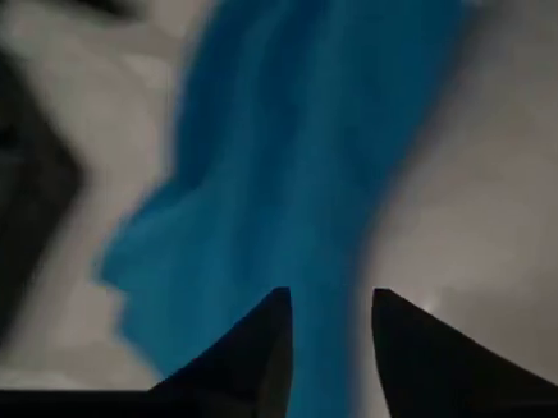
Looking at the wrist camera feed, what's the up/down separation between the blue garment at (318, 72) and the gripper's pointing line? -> Up by 5.8 cm.
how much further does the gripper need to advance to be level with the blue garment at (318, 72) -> 13.2 cm.
